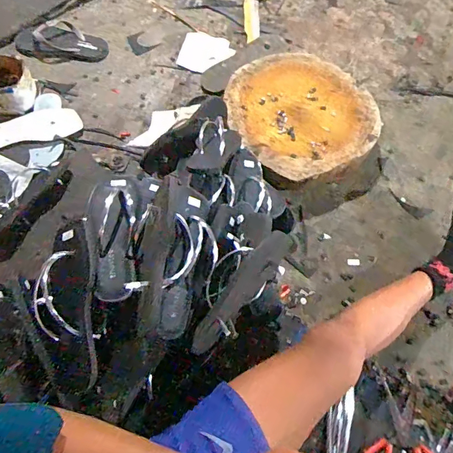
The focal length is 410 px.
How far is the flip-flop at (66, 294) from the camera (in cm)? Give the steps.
Edge pixels: (71, 221), (74, 393)
Actual size ≈ 24.3 cm
Apparent size = √((74 − 71)² + (393 − 221)²) = 172 px
Distance from the camera = focal length × actual size / apparent size = 410 × 24.3 / 172 = 57.9 cm
